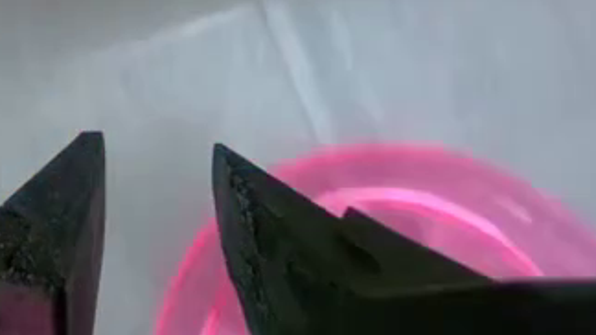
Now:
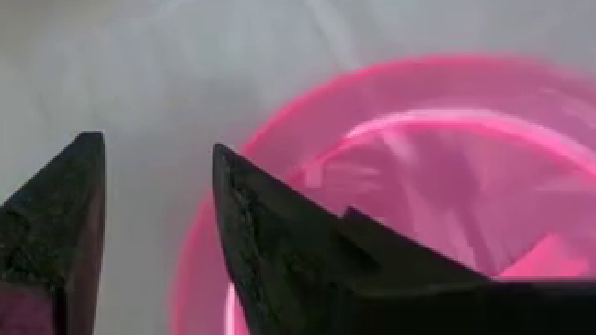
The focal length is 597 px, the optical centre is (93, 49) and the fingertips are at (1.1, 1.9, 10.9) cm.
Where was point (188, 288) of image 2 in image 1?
[172, 302]
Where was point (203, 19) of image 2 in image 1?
[198, 69]
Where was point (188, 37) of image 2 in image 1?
[184, 84]
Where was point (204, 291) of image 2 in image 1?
[186, 308]
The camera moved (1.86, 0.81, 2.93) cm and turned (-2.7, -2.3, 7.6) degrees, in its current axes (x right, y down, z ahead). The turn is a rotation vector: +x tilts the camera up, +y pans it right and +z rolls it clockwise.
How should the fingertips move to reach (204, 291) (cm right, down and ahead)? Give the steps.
Same point in image 1: (186, 308)
Lens distortion: small
With the camera's turn undone = (186, 308) rotated by (2.7, 2.3, -7.6) degrees = (240, 261)
Disparity in x = 240 − 204 = 36 px
Pixels from centre = 240 − 93 = 147 px
Depth = (focal length × move right − pixels from centre × move ahead) / disparity = (597 × 1.86 − 147 × 2.93) / 36 = (1110.42 − 430.71) / 36 = 679.71 / 36 = 18.9 cm
Right of the camera = (x − centre x) × depth / focal length = (204 − 93) × 18.9 / 597 = 3.5 cm
Down from the camera = (y − centre y) × depth / focal length = (291 − 49) × 18.9 / 597 = 7.7 cm
From the fingertips = (right, down, depth) − fingertips = (3.5, 7.7, 18.9) − (1.1, 1.9, 10.9) = (2.4, 5.8, 8.0) cm
Between the fingers? no
